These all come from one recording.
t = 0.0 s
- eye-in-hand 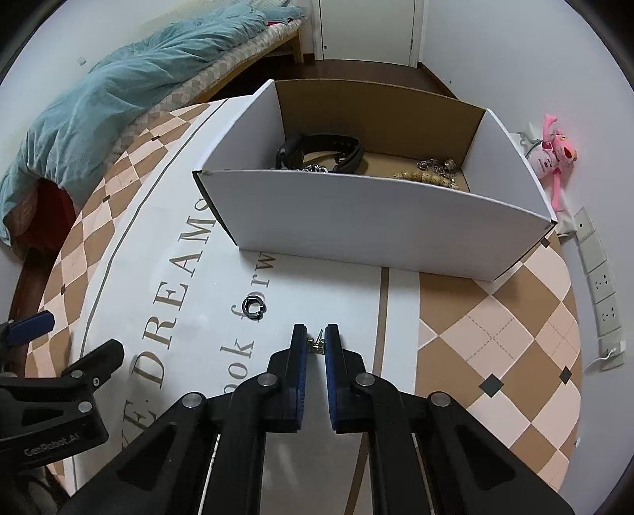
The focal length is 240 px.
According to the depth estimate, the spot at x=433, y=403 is 6.2 centimetres from the camera.
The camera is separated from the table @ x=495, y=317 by 12.7 centimetres.
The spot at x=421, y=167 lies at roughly 18.7 centimetres from the camera.
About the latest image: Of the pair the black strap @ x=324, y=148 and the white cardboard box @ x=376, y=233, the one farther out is the black strap.
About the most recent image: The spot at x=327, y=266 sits 15.1 centimetres from the camera.
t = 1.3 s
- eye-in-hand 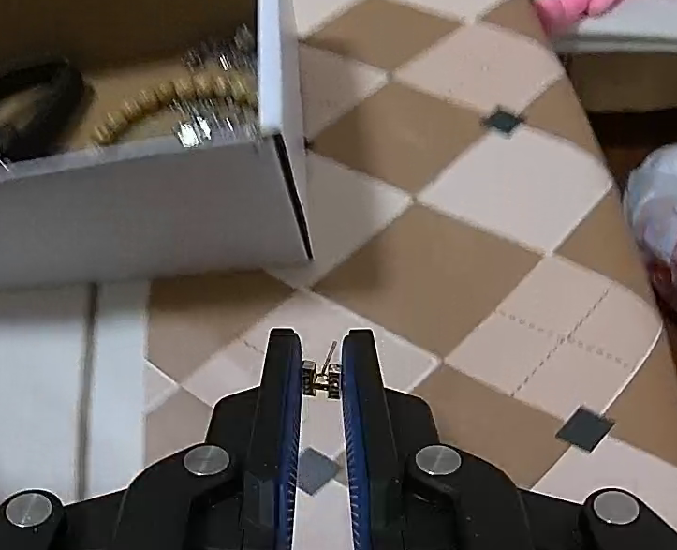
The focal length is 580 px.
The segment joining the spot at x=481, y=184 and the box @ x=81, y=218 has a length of 13.8 centimetres.
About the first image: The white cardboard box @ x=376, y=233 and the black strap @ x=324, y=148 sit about 11.5 centimetres from each other.
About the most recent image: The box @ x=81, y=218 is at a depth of 16.0 centimetres.
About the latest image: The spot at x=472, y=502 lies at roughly 7.0 centimetres from the camera.
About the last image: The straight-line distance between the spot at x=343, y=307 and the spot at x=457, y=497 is 12.1 centimetres.
